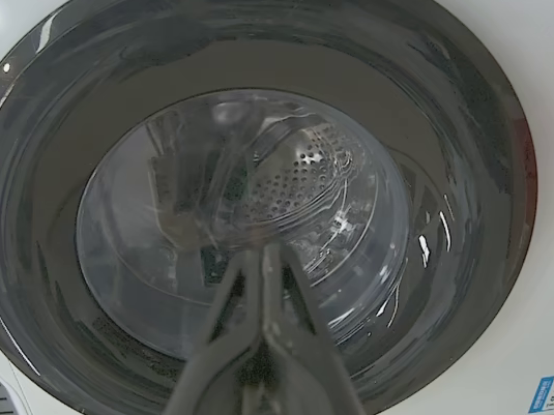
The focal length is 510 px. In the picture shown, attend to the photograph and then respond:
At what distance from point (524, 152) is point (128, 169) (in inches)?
12.75

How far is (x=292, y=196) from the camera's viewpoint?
477 millimetres

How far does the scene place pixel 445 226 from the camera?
0.453m

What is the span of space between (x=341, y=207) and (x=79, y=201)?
0.235 metres

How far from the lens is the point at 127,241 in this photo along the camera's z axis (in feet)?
1.542

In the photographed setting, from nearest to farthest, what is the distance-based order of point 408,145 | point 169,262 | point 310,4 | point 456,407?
point 310,4, point 408,145, point 169,262, point 456,407

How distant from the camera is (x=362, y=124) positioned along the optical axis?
15.40 inches

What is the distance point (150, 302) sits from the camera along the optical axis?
0.509 metres

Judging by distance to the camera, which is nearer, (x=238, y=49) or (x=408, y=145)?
(x=238, y=49)

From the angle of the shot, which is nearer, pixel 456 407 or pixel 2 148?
pixel 2 148

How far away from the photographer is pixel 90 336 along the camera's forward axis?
0.479 meters

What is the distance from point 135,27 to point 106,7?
2.1 centimetres

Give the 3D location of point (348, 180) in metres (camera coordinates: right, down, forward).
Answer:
(0.065, -0.024, 0.464)

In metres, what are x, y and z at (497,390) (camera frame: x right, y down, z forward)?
(0.262, 0.218, 0.622)

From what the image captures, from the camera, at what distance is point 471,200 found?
432 mm

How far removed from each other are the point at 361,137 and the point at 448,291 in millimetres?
178

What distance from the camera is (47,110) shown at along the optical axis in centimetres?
33.8

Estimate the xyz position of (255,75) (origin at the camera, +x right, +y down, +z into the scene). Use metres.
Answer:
(-0.015, -0.092, 0.349)

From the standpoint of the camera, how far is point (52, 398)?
547 millimetres

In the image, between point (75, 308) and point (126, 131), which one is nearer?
point (126, 131)

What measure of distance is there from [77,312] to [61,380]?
0.249ft

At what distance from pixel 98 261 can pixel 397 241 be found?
0.906 ft

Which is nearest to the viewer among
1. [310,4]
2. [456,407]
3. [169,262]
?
[310,4]
